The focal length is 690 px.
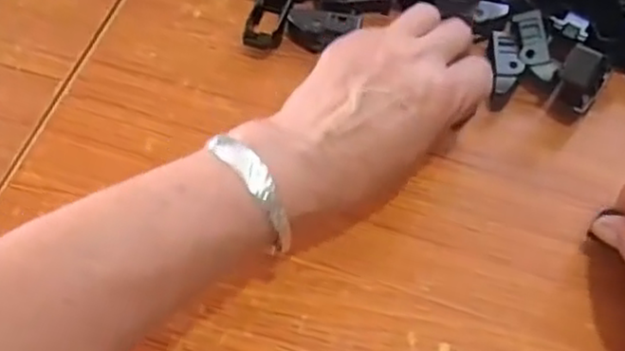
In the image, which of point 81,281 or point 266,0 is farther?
point 266,0

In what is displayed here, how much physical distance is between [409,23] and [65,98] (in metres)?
0.230

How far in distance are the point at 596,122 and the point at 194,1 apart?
11.19 inches

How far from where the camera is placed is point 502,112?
44.2 centimetres

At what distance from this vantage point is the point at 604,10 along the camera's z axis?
45.3 centimetres

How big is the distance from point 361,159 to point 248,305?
4.26 inches

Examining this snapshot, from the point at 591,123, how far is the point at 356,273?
0.603 feet

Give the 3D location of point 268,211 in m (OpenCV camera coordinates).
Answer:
(-0.020, 0.017, 0.321)

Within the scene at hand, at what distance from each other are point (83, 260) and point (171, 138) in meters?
0.179

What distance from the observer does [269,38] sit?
18.17 inches

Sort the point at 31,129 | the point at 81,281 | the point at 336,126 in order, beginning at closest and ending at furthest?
the point at 81,281 < the point at 336,126 < the point at 31,129

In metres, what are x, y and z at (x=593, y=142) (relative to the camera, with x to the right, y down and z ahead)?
(0.177, -0.020, 0.433)

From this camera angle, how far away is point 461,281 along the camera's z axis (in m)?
0.387

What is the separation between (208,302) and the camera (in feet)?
1.263

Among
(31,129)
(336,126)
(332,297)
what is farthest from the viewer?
(31,129)

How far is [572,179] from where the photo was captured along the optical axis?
1.385 feet

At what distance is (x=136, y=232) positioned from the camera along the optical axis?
28.9cm

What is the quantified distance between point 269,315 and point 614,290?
19.2cm

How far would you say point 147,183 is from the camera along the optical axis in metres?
0.309

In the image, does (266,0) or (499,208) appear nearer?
(499,208)

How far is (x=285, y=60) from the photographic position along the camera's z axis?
0.470m

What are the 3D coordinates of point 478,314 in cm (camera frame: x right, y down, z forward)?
(9.2, 7.7, 37.8)

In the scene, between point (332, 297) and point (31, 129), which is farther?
point (31, 129)
